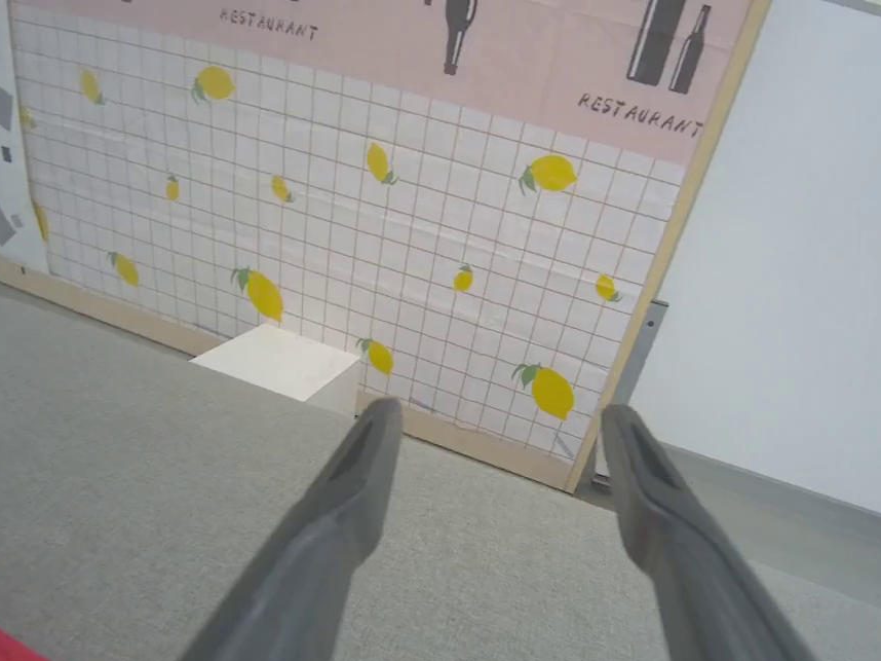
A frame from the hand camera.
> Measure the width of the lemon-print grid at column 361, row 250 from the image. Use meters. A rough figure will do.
Close to 0.47 m.
